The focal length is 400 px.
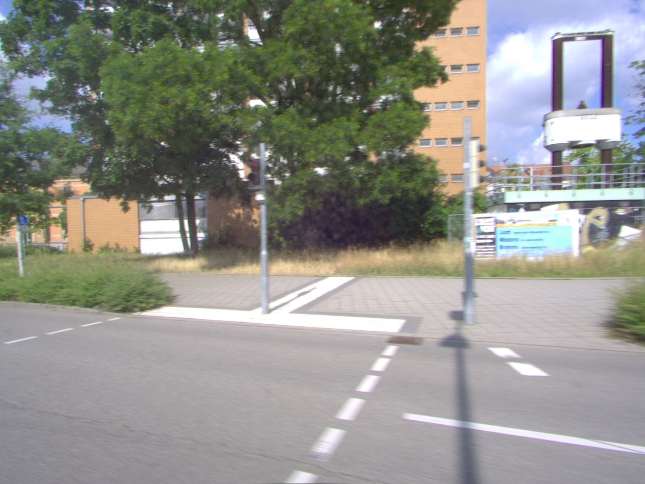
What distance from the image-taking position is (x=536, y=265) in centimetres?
1273

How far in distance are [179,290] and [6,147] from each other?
611 centimetres

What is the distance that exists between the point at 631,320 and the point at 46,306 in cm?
1214

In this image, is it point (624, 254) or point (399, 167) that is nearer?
point (624, 254)

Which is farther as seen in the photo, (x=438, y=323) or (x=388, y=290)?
(x=388, y=290)

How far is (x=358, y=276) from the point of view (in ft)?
44.1

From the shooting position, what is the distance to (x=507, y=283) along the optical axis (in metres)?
11.4

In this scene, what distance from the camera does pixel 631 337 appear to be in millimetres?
6147

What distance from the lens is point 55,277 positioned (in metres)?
9.90

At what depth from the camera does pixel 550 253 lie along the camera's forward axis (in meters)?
12.9

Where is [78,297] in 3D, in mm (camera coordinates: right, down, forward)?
(-5930, 1301, 9278)

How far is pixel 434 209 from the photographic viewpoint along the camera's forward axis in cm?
2242

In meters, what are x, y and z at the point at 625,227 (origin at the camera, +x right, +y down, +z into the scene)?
(11.00, -0.49, 15.06)

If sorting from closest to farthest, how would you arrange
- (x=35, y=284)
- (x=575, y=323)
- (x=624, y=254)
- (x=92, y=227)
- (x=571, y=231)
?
(x=575, y=323) < (x=35, y=284) < (x=624, y=254) < (x=571, y=231) < (x=92, y=227)

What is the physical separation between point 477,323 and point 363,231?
60.1ft

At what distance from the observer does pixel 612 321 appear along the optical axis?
6.67 meters

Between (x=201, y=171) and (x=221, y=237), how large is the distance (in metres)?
16.2

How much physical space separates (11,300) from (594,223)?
760 inches

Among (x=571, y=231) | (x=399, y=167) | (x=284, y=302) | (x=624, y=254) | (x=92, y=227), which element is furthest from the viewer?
(x=92, y=227)

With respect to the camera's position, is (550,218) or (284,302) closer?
(284,302)

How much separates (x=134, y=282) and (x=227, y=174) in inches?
260

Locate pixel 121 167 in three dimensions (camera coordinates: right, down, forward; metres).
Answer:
(-9.61, -3.42, 18.44)

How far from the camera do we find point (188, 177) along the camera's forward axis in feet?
48.1
